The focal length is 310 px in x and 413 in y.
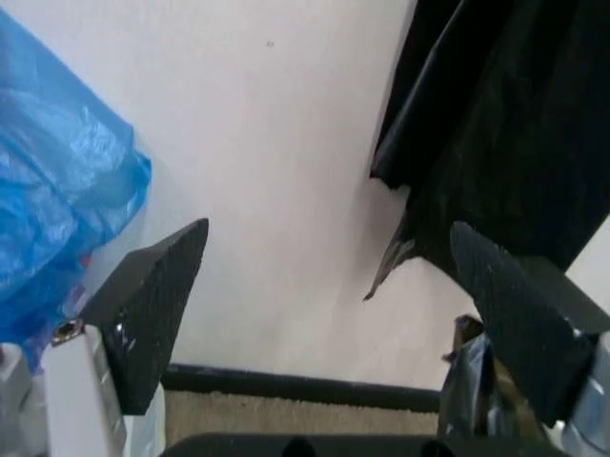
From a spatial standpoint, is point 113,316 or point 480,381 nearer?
point 113,316

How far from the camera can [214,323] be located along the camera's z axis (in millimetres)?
536

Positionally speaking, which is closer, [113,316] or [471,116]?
[113,316]

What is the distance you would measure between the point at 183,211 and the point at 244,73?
172 millimetres

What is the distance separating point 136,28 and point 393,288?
1.530 feet

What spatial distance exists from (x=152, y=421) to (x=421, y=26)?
50.6 centimetres

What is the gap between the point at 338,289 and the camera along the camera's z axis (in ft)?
1.75

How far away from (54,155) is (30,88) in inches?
2.10

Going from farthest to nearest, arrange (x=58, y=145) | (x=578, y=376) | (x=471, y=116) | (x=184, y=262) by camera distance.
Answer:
(x=471, y=116)
(x=58, y=145)
(x=184, y=262)
(x=578, y=376)

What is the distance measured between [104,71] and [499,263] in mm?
409

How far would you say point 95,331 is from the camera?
0.07 m

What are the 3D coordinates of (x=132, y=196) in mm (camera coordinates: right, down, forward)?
(-216, -32, 393)

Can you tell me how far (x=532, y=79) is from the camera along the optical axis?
36.4 centimetres

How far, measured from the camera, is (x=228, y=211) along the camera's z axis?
446 millimetres

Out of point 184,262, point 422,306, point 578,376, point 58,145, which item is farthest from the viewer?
point 422,306

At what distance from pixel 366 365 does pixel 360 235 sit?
24.9cm

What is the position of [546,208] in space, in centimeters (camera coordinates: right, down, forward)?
(31.3, -2.1, 39.5)

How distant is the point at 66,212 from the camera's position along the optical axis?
301mm

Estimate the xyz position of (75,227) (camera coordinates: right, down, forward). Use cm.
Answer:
(-22.5, -0.2, 30.6)

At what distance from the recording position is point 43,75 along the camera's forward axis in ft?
1.04

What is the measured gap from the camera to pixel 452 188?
1.447 ft

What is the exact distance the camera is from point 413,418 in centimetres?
68.8

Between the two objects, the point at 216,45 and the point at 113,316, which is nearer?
the point at 113,316
